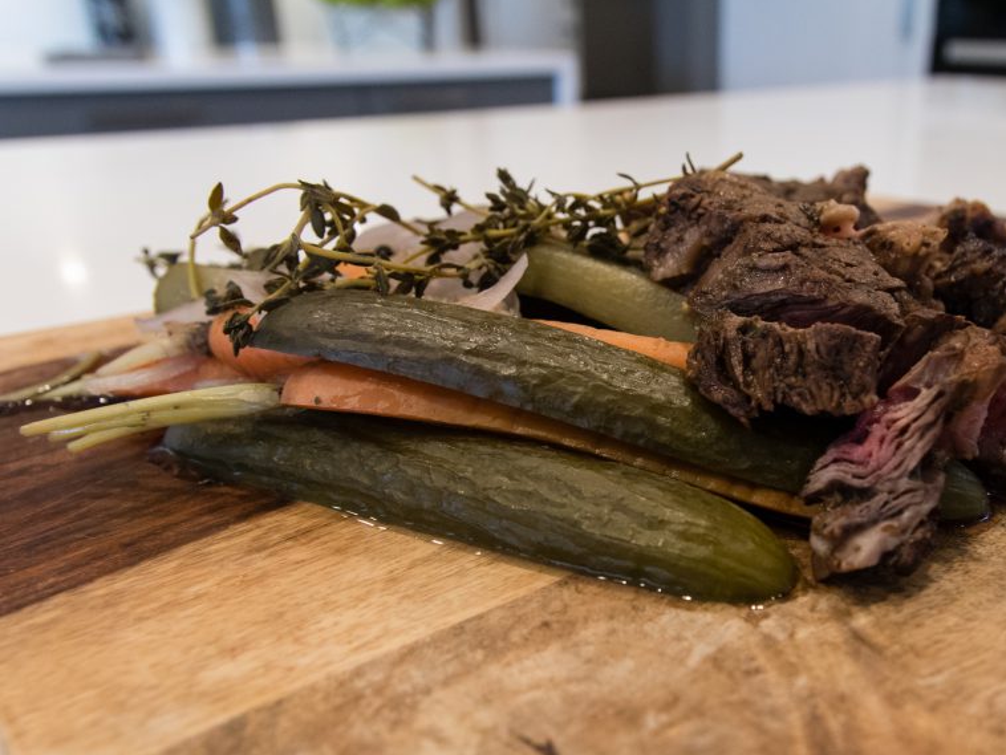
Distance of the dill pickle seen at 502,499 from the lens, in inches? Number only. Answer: 9.1
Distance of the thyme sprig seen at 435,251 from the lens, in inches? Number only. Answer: 10.7
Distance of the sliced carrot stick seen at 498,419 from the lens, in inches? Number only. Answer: 9.6
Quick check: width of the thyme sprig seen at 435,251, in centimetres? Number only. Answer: 2.5
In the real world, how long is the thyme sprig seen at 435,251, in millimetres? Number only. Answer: 124
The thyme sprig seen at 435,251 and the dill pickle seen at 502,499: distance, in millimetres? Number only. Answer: 67
